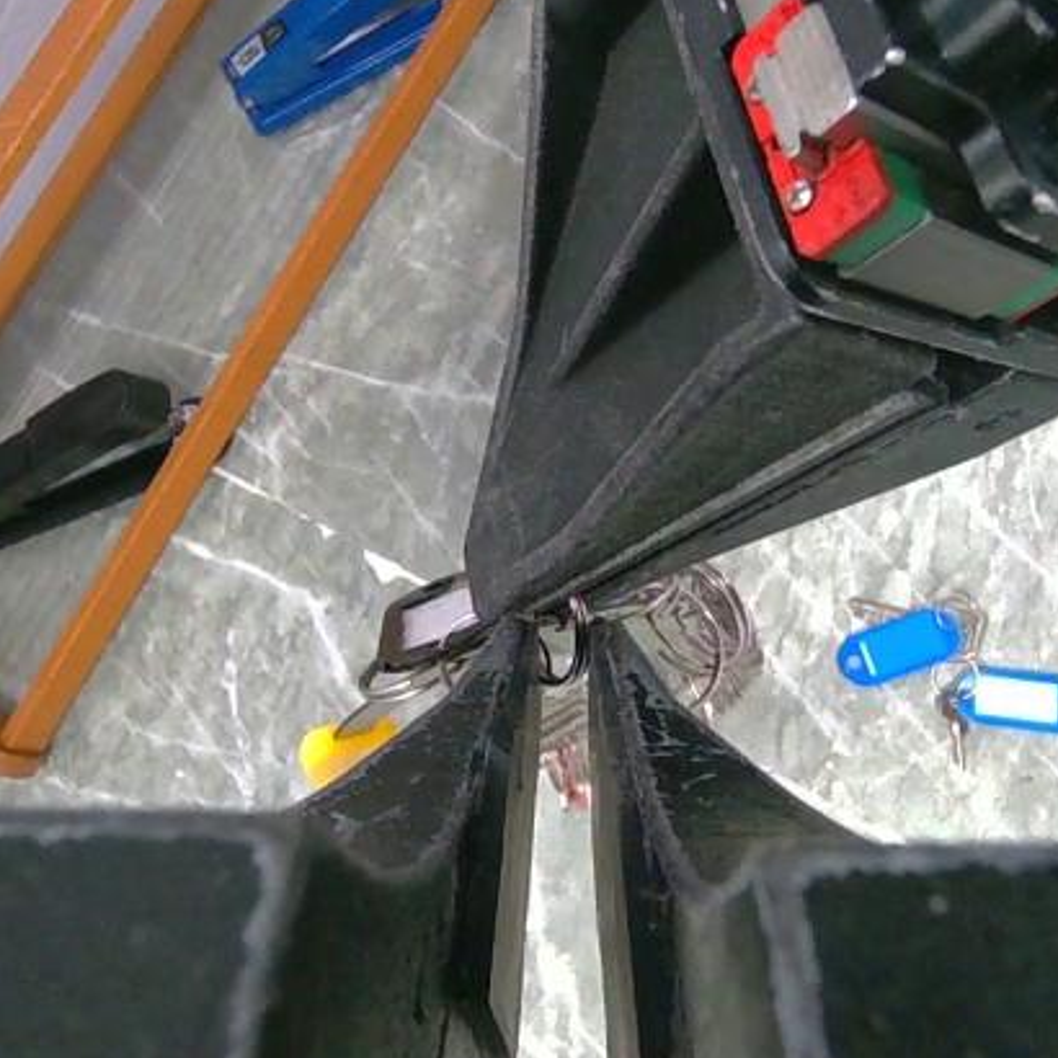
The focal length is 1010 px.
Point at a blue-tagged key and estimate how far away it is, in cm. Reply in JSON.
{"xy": [922, 638], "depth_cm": 40.2}
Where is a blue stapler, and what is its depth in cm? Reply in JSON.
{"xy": [365, 16], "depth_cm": 51.8}
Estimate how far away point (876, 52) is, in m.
0.06
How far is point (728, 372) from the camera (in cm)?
8.6
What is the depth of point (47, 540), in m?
0.53
